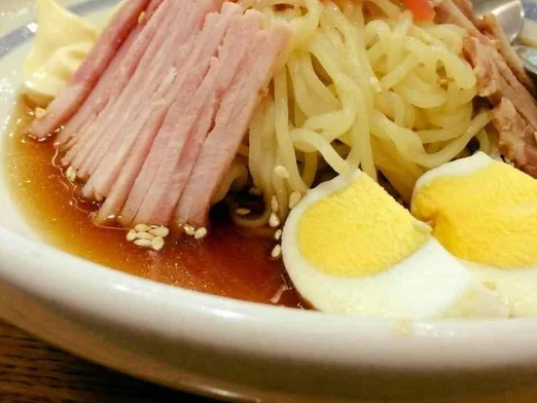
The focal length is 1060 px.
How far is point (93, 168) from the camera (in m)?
0.328
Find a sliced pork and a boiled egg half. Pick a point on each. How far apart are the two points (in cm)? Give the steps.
Sliced pork: at (165, 100), depth ~ 31.7 cm
Boiled egg half: at (374, 258), depth ~ 27.6 cm
Gap across the image ~ 7.1 cm
Depth gap = 31.7 - 27.6 = 4.1 cm
Distance = sqrt(gap across the image**2 + depth gap**2) = sqrt(7.1**2 + 4.1**2) = 8.2 cm
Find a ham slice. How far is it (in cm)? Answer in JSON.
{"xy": [149, 85], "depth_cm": 32.5}
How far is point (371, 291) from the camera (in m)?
0.268
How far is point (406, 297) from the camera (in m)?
0.263
